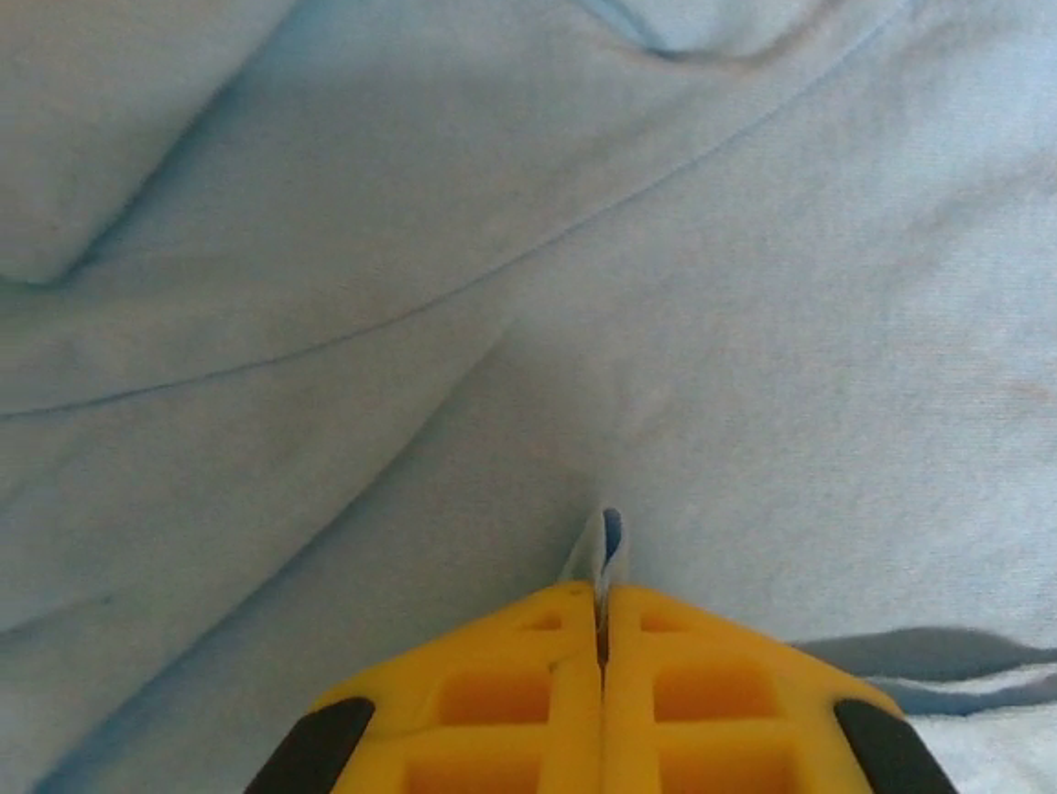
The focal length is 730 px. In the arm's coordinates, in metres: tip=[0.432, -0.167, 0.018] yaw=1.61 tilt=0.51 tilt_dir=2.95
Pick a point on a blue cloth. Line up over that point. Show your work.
Blue cloth: pixel (607, 547)
Where the gripper would land: (585, 603)
Offset right in the image ≈ 0.003 m
Offset up in the image ≈ 0.008 m
Image right, in the arm's axes = (cos(yaw), sin(yaw)) = (cos(1.61), sin(1.61)) = (-0.039, 0.999)
Image up, in the arm's axes = (-sin(yaw), cos(yaw)) = (-0.999, -0.039)
Move = offset right × image right + offset up × image up = 0.003 × (-0.039, 0.999) + 0.008 × (-0.999, -0.039) = (-0.008, 0.003) m
Target = tip + move = (0.432, -0.167) + (-0.008, 0.003) = (0.424, -0.164) m
Length of the move = √((-0.008)² + 0.003²) = 0.009 m
Already lined up (within 0.02 m)? 0.009 < 0.02, so yes
